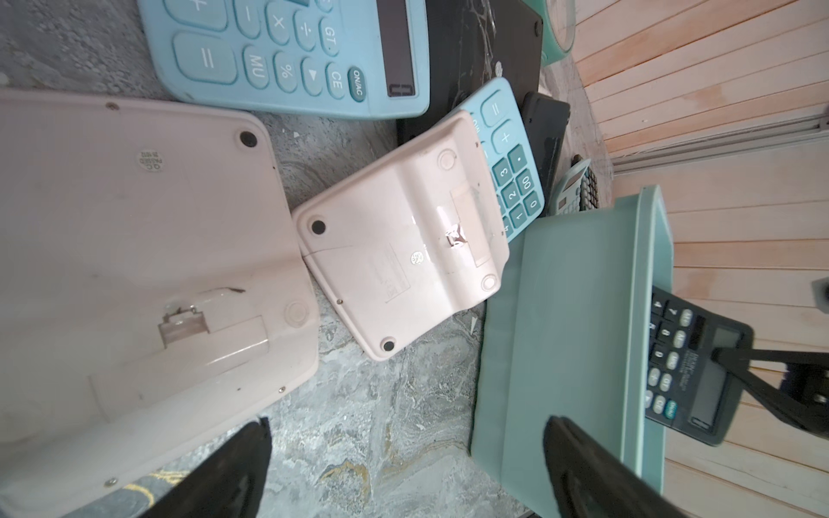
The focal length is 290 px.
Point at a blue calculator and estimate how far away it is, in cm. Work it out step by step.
Position in the image: (329, 58)
Edge pixels: (152, 59), (428, 59)
Size in pixels = 428 − 152 = 276 px
Real size ≈ 14.1 cm
Depth = focal length × real size ÷ size in pixels = 290 × 14.1 ÷ 276 = 14.8 cm
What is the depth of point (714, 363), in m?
0.28
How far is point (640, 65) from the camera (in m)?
0.54
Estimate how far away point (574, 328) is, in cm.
24.6
